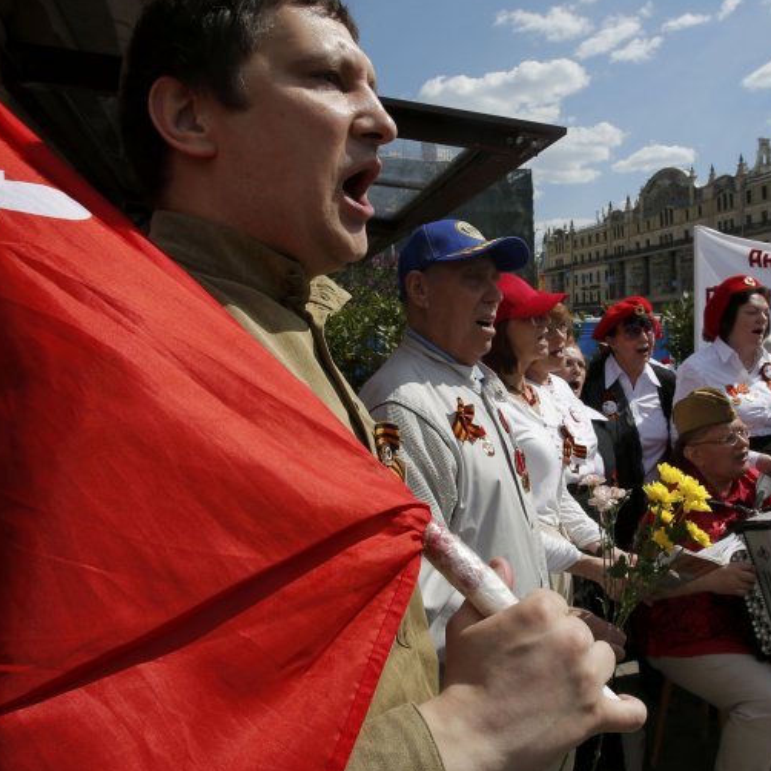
> Along the viewing direction, how far away is the white blouse at (549, 479)?
[1] 2.33 metres
[2] 1.44 metres
1
> Along the viewing direction, how far away is the blue baseball cap at (458, 248)?
[1] 3.83 metres
[2] 1.91 metres
2
> Along the viewing direction, how far away is the point at (180, 76)?
[1] 1.82 metres
[2] 1.08 metres
2
> Along the viewing direction, how far away is the point at (469, 490)?
[1] 1.68 metres
[2] 0.43 metres
[3] 0.85 metres
[4] 3.34 metres
1
> Along the viewing direction, how far away is the point at (747, 615)?
[1] 3.92 metres
[2] 5.90 metres
[3] 2.60 metres
[4] 1.72 metres
3
> Along the viewing direction, how far away is the point at (364, 651)?
[1] 0.47 metres
[2] 0.84 metres
[3] 0.27 metres
[4] 0.15 metres
2
> Please give distance of the white blouse at (549, 479) from the blue baseball cap at (458, 248).
[1] 1.38 metres
[2] 0.69 metres
2
